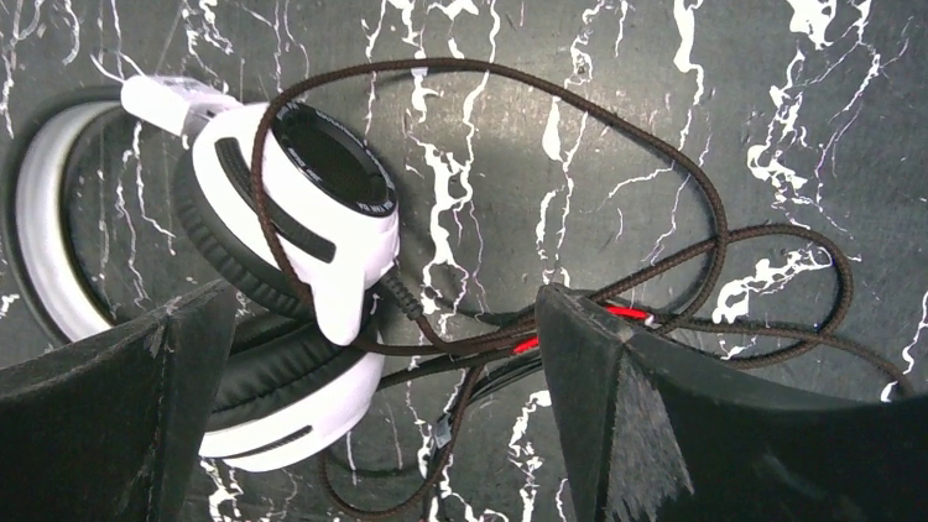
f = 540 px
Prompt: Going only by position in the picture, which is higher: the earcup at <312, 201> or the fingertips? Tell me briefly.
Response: In the picture, the earcup at <312, 201> appears higher than the fingertips.

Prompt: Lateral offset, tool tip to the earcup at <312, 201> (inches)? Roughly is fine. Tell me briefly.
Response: I'd say 1 inch left.

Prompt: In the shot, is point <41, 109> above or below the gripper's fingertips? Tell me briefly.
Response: In the shot, point <41, 109> is above the gripper's fingertips.

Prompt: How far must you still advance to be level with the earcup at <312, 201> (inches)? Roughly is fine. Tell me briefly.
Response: The earcup at <312, 201> is 2 inches ahead.

